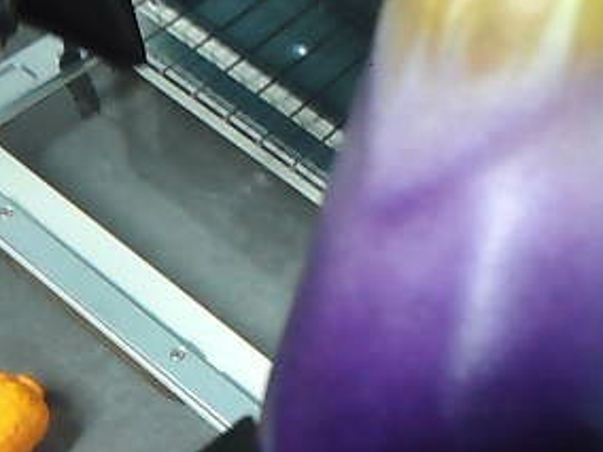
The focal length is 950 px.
viewer distance to the eggplant @ (x=497, y=283) (cm) = 8.4
point (x=466, y=334) observed depth (cm) = 8.4
range to point (x=90, y=349) (cm) = 51.3
